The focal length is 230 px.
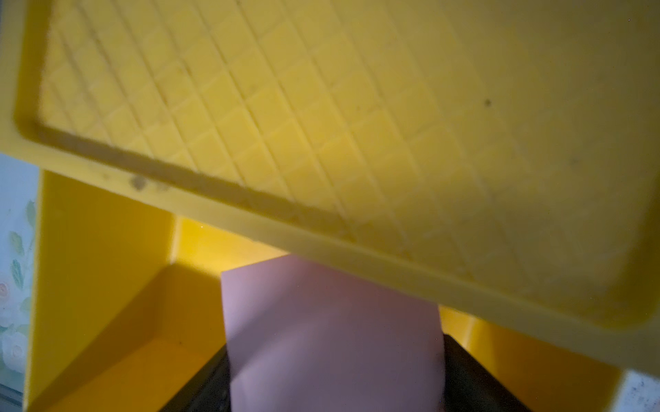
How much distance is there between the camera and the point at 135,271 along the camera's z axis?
0.417ft

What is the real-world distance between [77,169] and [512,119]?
11.6 cm

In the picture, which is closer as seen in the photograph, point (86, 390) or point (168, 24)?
point (168, 24)

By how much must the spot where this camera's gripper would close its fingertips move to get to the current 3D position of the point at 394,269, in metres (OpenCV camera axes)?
(0.009, -0.039, -0.040)

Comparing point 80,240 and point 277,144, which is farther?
point 80,240

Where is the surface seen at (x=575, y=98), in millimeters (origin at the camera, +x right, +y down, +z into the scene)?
(53, -24, 51)

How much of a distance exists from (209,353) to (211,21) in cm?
16.1

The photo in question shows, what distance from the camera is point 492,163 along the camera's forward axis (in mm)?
53

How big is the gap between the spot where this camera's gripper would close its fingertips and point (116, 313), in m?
0.123

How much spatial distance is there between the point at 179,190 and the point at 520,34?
3.57 inches

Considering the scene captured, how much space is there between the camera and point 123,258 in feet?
0.390

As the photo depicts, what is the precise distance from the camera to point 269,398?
2.86 inches

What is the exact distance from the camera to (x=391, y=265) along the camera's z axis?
0.054 m

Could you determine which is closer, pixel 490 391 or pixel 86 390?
pixel 490 391

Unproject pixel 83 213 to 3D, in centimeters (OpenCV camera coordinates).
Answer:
(-10.4, 0.0, 9.6)

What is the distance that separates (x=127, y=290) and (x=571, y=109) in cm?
19.0

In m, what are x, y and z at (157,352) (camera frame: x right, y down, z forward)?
(-0.107, 0.078, 0.141)

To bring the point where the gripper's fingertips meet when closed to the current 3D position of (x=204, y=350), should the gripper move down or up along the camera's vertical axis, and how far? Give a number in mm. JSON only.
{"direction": "down", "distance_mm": 29}

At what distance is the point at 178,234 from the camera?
0.145 meters

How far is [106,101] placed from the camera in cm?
6.7

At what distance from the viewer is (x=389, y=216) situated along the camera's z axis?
57mm

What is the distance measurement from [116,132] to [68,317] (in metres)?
0.089

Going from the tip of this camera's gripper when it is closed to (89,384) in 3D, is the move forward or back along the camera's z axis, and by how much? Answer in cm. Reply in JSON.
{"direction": "forward", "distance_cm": 2.0}

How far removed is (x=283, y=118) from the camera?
0.061 m
